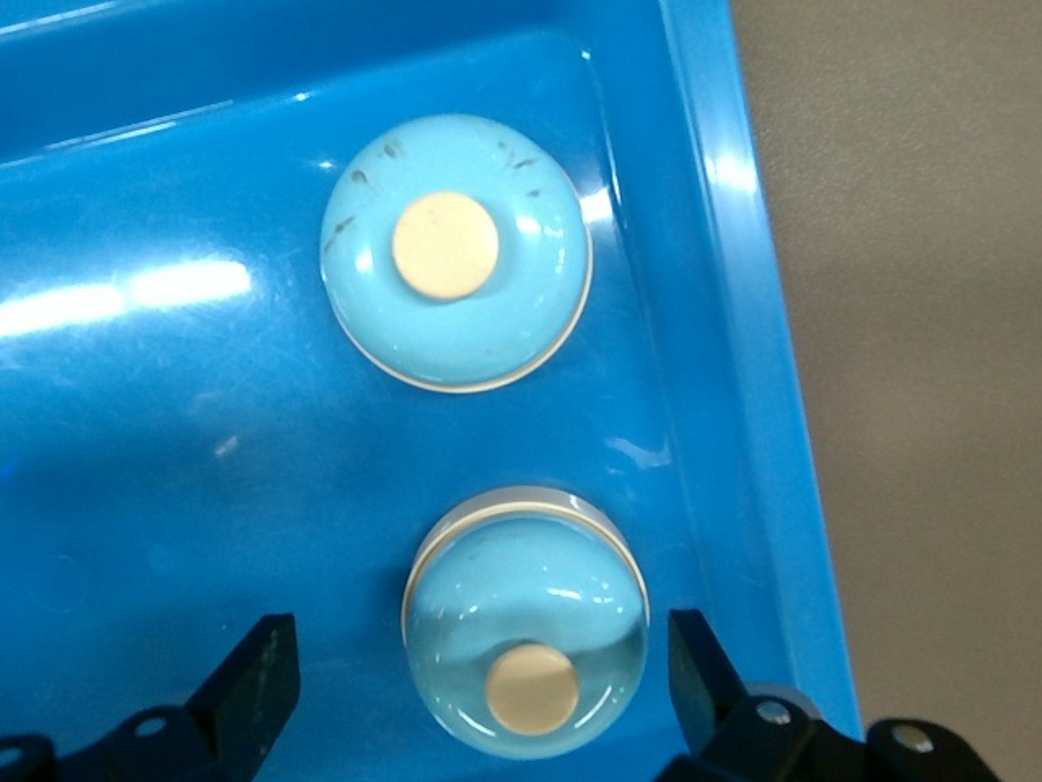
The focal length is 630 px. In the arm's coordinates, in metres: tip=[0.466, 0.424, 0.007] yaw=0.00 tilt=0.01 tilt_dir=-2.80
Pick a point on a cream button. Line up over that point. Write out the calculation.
Cream button: pixel (533, 691)
Spot straight below the gripper: (483, 623)
Error right in the image ≈ 0.013 m
Error up in the image ≈ -0.001 m
Image right, in the arm's axes = (cos(yaw), sin(yaw)) = (cos(0.00), sin(0.00)) = (1.000, 0.000)
Image up, in the arm's axes = (-sin(yaw), cos(yaw)) = (0.000, 1.000)
Move = error right × image right + error up × image up = 0.013 × (1.000, 0.000) + (-0.001) × (0.000, 1.000) = (0.013, -0.001) m
Target = tip + move = (0.466, 0.424) + (0.013, -0.001) = (0.479, 0.423) m
Distance to move = √(0.013² + (-0.001)²) = 0.013 m
Lined up already (within 0.02 m)? 0.013 < 0.02, so yes
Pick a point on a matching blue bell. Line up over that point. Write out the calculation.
Matching blue bell: pixel (456, 251)
Spot straight below the gripper: (483, 623)
Error right in the image ≈ -0.001 m
Error up in the image ≈ 0.091 m
Image right, in the arm's axes = (cos(yaw), sin(yaw)) = (cos(0.00), sin(0.00)) = (1.000, 0.000)
Image up, in the arm's axes = (-sin(yaw), cos(yaw)) = (0.000, 1.000)
Move = error right × image right + error up × image up = -0.001 × (1.000, 0.000) + 0.091 × (0.000, 1.000) = (-0.001, 0.091) m
Target = tip + move = (0.466, 0.424) + (-0.001, 0.091) = (0.465, 0.515) m
Distance to move = √((-0.001)² + 0.091²) = 0.091 m
Lined up already (within 0.02 m)? 0.091 ≥ 0.02, so no
